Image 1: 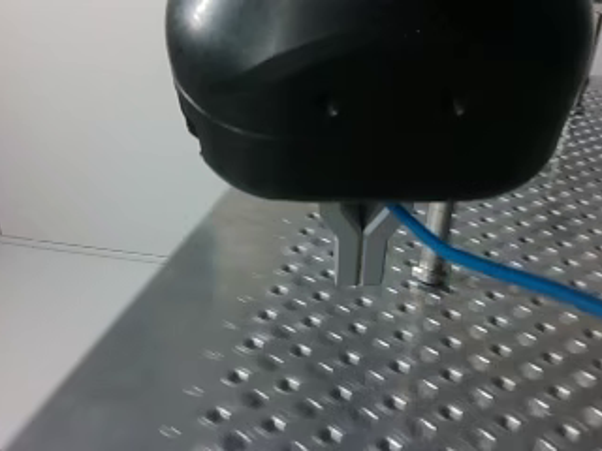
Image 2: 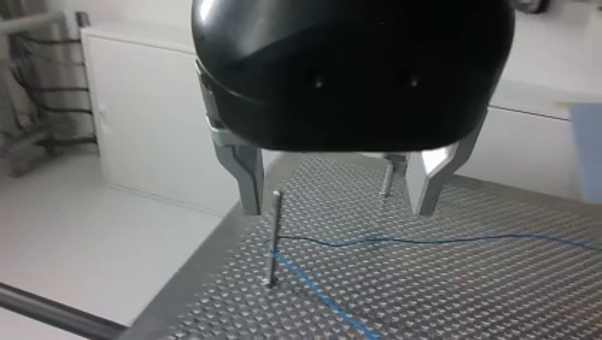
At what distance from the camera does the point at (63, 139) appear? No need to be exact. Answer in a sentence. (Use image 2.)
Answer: It's roughly 2145 mm from the lens.
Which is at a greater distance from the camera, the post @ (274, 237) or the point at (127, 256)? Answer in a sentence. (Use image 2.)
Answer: I'd go with the point at (127, 256).
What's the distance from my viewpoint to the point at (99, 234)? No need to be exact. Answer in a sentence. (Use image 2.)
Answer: I'd estimate 1704 mm.
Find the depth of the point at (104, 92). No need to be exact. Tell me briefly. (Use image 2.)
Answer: Depth: 1740 mm.
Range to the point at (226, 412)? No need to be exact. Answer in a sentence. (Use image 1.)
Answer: It's about 201 mm away.
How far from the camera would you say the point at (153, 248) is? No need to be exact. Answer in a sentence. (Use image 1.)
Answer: I'd say 1507 mm.
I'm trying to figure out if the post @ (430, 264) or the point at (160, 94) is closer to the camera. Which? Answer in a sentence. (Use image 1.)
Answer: The post @ (430, 264) sits closer.
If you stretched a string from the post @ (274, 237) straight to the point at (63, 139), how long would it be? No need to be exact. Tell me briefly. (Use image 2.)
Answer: Close to 1974 mm.
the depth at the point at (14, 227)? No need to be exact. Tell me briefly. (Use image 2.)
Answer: Estimated at 1699 mm.
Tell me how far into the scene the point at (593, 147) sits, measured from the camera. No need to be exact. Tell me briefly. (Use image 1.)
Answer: 448 mm from the camera.
